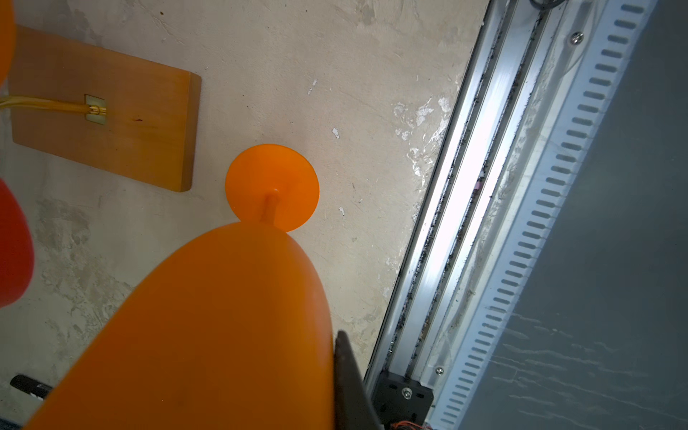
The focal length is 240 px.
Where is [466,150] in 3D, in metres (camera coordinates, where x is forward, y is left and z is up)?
(0.249, -0.142, 0.056)

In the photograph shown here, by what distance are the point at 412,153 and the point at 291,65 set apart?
0.501 feet

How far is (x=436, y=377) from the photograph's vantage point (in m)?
0.31

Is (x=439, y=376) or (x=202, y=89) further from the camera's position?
(x=439, y=376)

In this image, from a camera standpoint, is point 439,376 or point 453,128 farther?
point 439,376

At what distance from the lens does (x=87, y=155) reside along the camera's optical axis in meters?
0.28

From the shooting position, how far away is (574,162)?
0.777 feet

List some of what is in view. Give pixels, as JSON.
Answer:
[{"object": "orange wine glass", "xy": [223, 327]}]

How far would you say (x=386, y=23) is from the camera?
0.23 metres

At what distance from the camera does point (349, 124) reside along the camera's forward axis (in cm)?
25.5

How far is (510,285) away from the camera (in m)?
0.27

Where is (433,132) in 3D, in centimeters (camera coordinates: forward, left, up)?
(24.7, -10.6, 7.3)

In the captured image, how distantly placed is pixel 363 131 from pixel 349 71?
0.06m

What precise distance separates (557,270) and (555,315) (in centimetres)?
5.1

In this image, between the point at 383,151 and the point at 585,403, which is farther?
the point at 585,403

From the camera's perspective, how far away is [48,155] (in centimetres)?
30.6

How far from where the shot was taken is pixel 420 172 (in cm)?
25.7

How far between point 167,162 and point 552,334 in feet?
1.55
